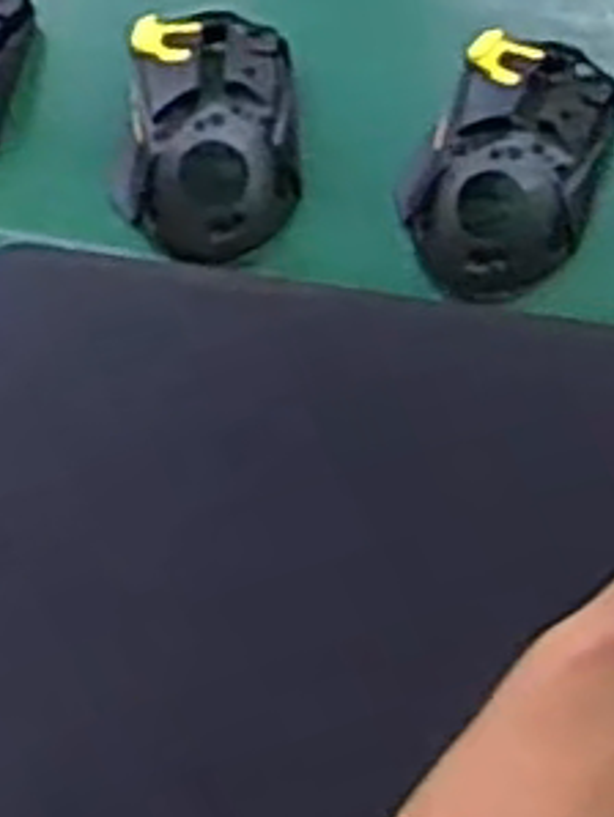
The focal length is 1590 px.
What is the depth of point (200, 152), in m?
0.61
